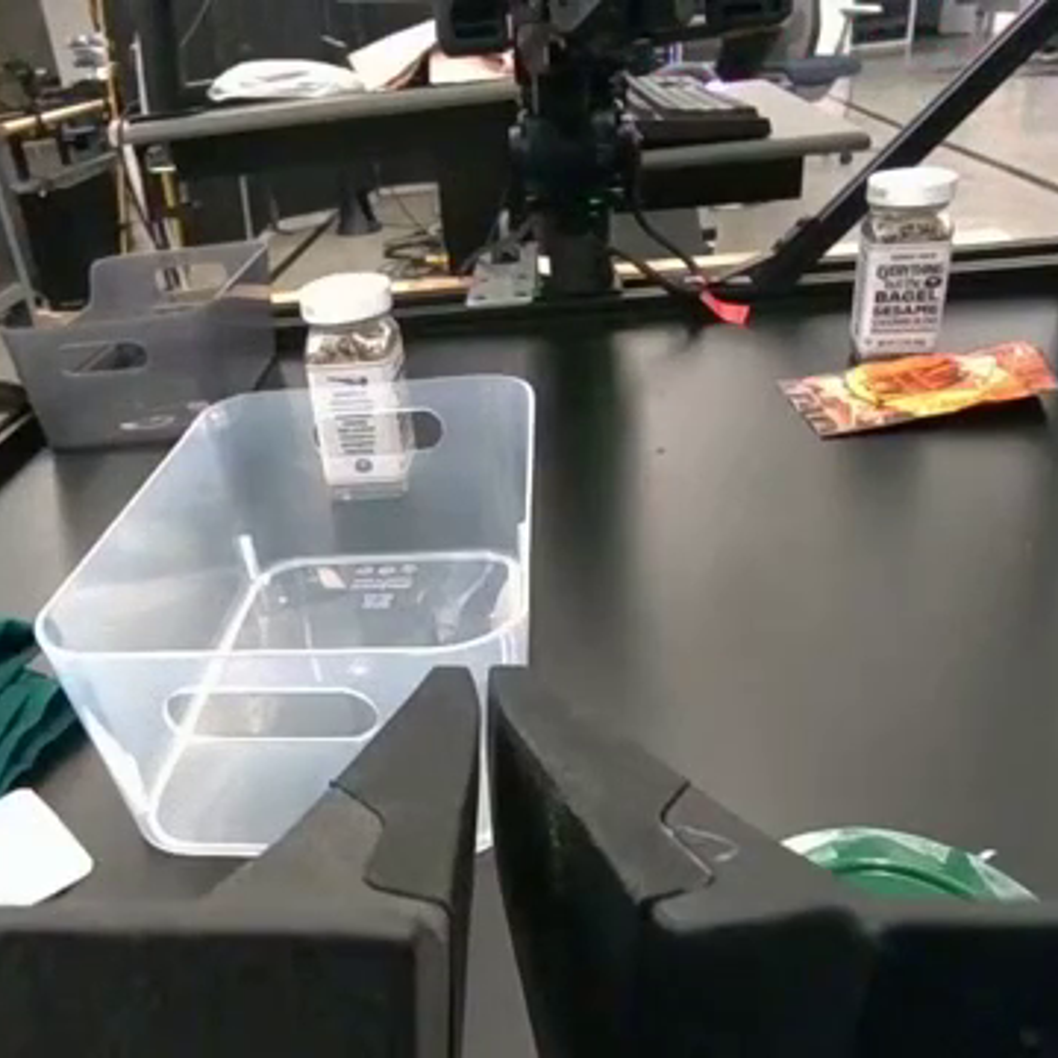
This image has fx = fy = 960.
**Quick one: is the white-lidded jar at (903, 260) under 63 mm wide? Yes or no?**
yes

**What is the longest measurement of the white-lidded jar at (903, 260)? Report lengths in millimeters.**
105 mm

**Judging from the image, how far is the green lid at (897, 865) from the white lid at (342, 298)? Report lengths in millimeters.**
380 mm

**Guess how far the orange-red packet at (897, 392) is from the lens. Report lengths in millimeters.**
519 mm

